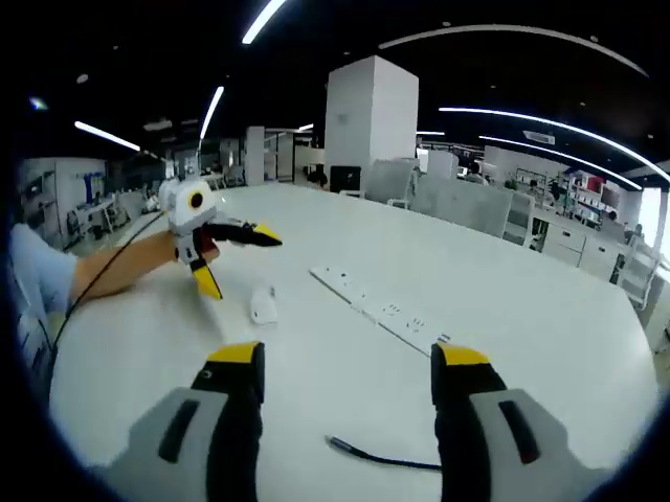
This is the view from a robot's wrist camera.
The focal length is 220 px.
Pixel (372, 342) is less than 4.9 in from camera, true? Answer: no
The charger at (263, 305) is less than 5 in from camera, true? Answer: no
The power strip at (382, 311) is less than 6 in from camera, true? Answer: no
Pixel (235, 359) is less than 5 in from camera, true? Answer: yes
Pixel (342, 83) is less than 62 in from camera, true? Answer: no
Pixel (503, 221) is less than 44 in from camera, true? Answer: yes
